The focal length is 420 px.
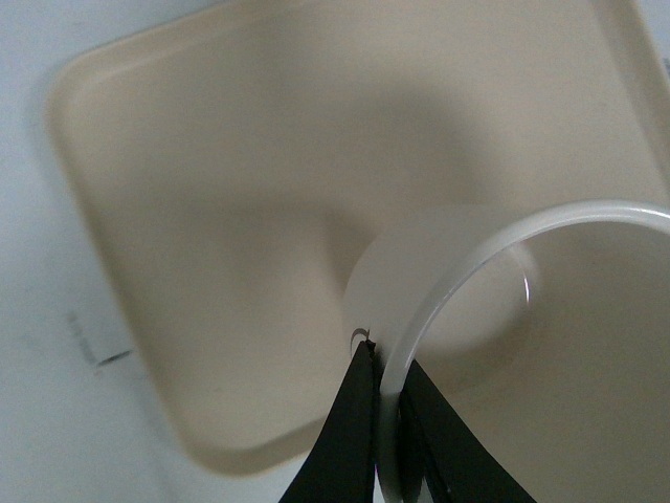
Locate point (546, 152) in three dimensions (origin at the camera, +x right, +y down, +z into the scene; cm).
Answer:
(11.3, -5.6, 22.1)

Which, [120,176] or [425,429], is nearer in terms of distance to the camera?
[425,429]

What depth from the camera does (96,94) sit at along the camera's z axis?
20.5 centimetres

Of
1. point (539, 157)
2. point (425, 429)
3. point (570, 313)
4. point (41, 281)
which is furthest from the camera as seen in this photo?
point (539, 157)

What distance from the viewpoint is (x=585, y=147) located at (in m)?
0.223

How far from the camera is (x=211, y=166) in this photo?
20.8cm

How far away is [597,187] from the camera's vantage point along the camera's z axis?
22.2 centimetres

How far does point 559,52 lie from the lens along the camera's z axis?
0.225m

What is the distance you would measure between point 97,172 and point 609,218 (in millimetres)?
212

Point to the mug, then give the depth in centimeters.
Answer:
(493,313), 17.5 centimeters

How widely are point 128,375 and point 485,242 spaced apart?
0.187 meters

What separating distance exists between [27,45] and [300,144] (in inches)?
5.59

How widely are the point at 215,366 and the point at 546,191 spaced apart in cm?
19.2

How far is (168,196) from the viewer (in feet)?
0.673

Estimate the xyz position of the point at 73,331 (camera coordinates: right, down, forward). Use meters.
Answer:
(-0.125, 0.036, 0.199)

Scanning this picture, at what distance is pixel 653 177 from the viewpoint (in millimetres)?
225

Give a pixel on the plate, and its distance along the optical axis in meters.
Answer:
(209, 210), 0.206 meters

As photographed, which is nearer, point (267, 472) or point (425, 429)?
point (425, 429)

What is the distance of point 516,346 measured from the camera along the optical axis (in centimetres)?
17.3
